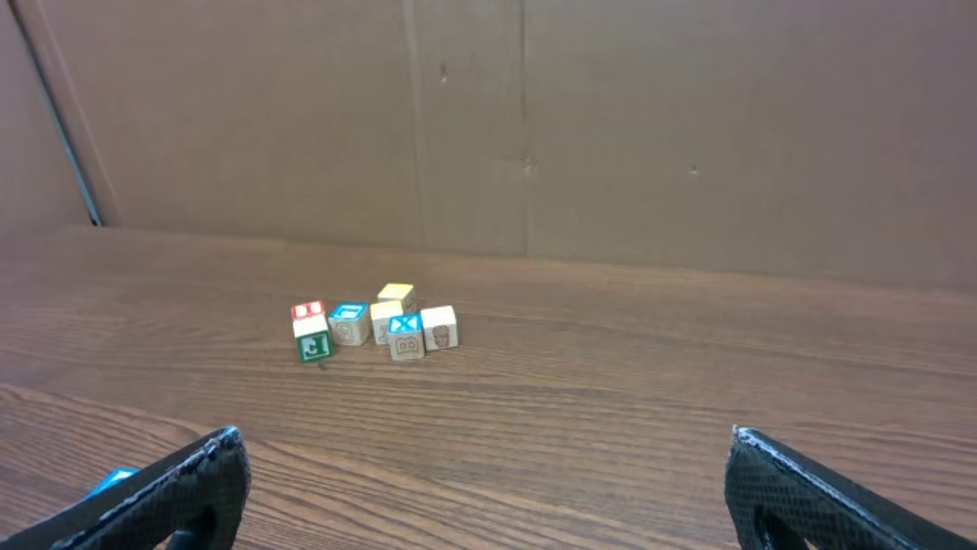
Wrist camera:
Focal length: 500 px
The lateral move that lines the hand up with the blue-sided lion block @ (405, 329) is 7cm to the left.
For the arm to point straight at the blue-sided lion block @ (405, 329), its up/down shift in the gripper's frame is 16cm down.
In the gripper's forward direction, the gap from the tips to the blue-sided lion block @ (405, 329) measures 32cm.
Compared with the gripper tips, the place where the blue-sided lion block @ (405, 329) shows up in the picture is higher.
